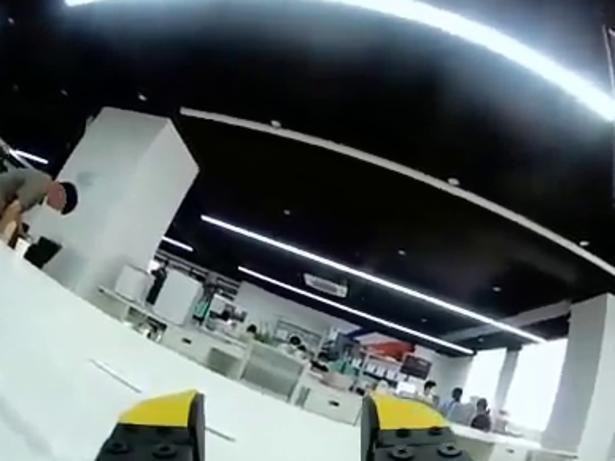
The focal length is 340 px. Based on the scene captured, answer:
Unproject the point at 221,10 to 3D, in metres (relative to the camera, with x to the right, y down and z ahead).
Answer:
(-0.563, -1.561, 1.937)

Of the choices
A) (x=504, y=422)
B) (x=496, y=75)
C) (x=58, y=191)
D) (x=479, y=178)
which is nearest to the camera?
(x=496, y=75)

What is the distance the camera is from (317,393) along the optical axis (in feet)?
7.123

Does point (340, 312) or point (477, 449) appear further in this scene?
point (340, 312)

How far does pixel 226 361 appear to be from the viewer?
2330 millimetres

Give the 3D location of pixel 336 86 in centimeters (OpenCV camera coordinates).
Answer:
(22.4, -106.5, 232.5)

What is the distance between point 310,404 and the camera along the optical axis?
213.4cm

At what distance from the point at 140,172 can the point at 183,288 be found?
127.2 cm

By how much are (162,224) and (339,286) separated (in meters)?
2.633

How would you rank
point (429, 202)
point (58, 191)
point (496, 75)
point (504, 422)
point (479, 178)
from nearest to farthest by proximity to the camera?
1. point (496, 75)
2. point (58, 191)
3. point (479, 178)
4. point (429, 202)
5. point (504, 422)

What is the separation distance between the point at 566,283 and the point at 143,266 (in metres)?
4.985

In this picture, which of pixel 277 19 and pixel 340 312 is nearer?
pixel 277 19

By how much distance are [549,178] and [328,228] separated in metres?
2.666

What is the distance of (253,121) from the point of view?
2.776 meters

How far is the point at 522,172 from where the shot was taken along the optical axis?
7.432 feet

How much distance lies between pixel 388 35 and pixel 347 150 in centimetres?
106.9

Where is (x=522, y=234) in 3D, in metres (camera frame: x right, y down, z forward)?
(2.134, 0.006, 2.846)

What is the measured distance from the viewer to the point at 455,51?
5.609ft

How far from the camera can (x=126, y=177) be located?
285.7 centimetres

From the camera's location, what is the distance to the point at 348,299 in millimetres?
4920

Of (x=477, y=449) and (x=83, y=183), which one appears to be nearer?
(x=477, y=449)

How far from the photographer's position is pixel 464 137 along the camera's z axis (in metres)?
2.256

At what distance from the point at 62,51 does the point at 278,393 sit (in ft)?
12.822
